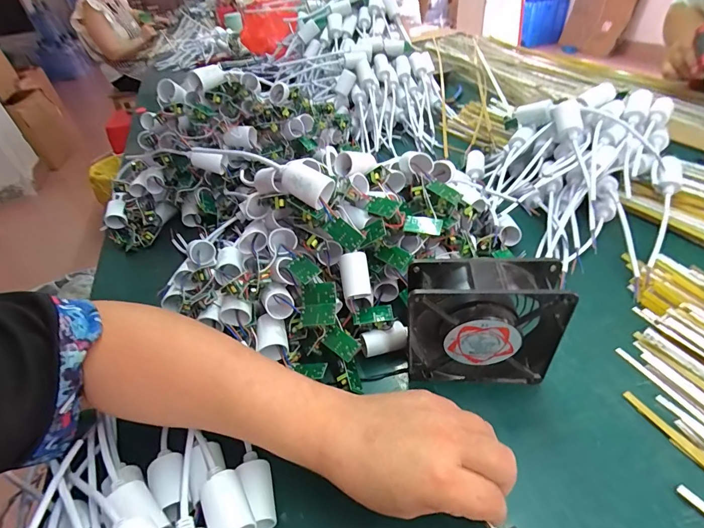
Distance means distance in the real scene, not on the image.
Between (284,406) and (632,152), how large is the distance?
52.8 centimetres

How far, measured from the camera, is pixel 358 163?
0.398m

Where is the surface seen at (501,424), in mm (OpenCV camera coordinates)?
(128, 138, 317)

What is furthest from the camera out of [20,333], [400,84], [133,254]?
[400,84]

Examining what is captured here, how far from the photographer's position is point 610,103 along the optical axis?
501 mm

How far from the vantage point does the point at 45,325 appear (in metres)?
0.252

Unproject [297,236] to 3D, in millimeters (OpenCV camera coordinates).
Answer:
(-55, -28, 376)

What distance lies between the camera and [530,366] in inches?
12.89

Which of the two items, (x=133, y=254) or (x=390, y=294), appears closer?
(x=390, y=294)

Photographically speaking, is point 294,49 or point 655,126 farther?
point 294,49

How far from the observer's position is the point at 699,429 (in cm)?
29.3

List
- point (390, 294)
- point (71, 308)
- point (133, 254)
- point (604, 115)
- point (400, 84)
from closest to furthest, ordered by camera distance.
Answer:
point (71, 308) → point (390, 294) → point (604, 115) → point (133, 254) → point (400, 84)

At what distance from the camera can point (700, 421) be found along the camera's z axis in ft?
0.977

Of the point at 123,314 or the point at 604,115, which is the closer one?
the point at 123,314

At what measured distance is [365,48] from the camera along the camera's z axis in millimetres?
756

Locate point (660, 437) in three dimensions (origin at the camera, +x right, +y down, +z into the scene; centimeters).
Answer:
(24.4, 13.7, 29.2)

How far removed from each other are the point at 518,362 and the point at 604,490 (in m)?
0.104

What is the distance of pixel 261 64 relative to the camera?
0.927 m

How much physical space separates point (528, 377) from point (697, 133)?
0.631 m

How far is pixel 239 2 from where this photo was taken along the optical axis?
2.017 metres

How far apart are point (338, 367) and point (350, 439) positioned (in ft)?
0.366

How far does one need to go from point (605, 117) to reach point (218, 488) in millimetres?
598

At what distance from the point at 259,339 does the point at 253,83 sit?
39.6 centimetres
